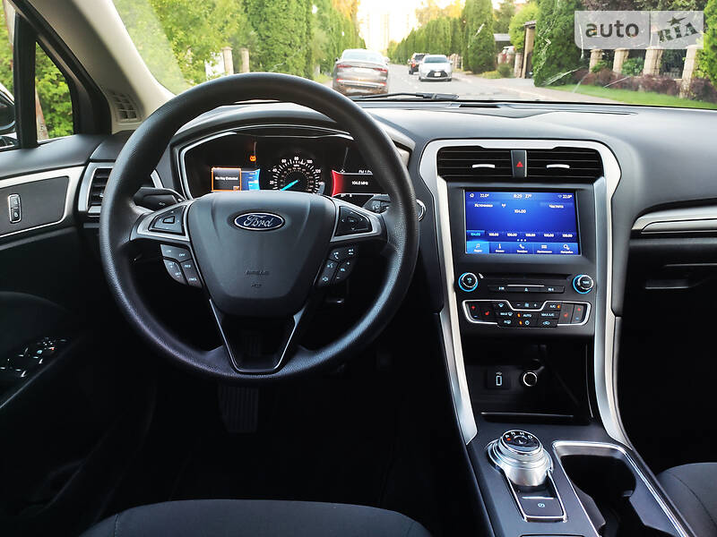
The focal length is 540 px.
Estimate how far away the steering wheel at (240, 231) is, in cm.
65.0
